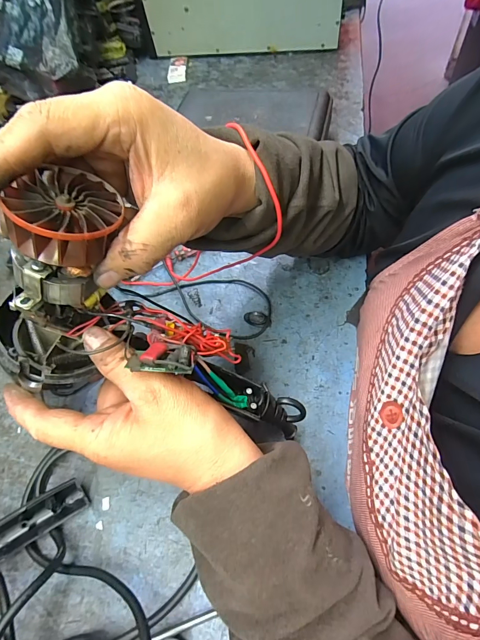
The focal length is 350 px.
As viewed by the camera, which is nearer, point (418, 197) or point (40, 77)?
point (418, 197)

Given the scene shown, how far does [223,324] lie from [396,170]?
238 mm

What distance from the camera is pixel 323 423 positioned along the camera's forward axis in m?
0.346

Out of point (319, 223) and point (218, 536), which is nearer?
point (218, 536)

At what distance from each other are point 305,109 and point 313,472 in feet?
1.537

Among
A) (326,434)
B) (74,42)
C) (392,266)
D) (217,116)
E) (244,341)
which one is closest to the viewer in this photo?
(392,266)

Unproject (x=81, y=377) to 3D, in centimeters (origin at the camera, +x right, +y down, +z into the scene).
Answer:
(-10.8, 3.9, 23.8)

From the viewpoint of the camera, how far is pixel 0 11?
58.5 cm

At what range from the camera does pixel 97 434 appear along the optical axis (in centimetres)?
21.6

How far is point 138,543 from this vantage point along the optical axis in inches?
12.30

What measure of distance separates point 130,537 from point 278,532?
183mm

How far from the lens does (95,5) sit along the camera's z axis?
25.17 inches

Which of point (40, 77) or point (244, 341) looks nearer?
point (244, 341)

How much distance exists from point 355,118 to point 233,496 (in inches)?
24.42

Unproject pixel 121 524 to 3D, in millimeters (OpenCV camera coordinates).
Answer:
(-109, 189, 322)

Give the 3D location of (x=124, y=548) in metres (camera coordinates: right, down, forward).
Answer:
(-0.104, 0.204, 0.312)

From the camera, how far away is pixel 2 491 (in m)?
0.349

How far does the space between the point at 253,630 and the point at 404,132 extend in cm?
38.3

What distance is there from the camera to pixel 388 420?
22.9cm

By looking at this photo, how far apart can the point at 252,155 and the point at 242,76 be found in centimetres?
59.0

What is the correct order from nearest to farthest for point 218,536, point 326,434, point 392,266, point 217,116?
point 218,536 → point 392,266 → point 326,434 → point 217,116

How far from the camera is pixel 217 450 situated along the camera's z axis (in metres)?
0.217

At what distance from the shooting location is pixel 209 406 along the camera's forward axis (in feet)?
0.743
